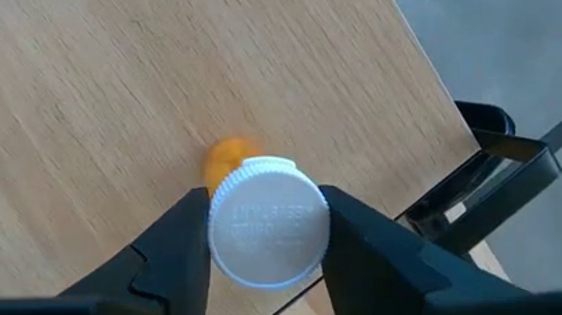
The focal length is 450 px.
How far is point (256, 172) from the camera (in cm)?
9.0
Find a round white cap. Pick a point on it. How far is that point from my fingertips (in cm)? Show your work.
Where the fingertips would meet: at (270, 204), depth ≈ 10.9 cm
Round white cap: at (267, 212), depth ≈ 9.1 cm
Ahead = object depth − fingertip depth = 9.1 − 10.9 = -1.8 cm
Right of the fingertips ≈ -0.2 cm
Down from the fingertips ≈ -0.1 cm
Total distance = √(ahead² + right² + down²) = √((-1.8)² + (-0.2)² + (-0.1)²) = 1.8 cm
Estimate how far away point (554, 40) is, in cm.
119.0
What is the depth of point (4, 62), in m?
0.133
